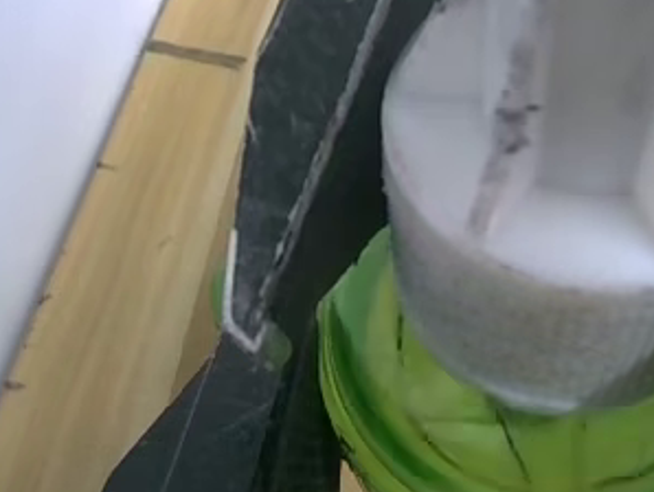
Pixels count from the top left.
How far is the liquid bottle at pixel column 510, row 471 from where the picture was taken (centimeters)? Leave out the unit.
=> 7.0
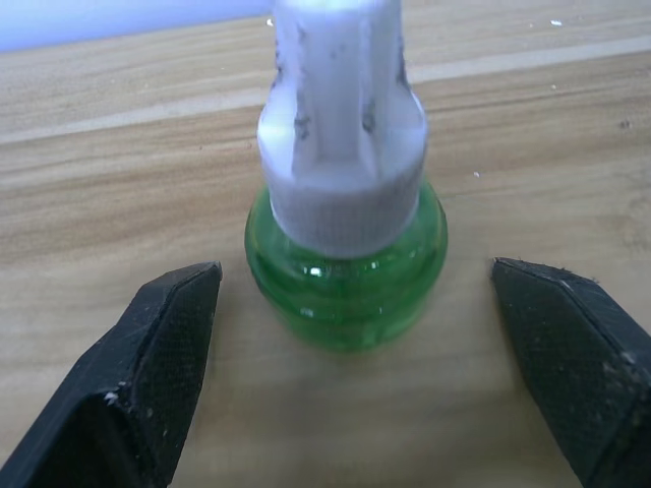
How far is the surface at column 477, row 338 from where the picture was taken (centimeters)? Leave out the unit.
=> 9.5
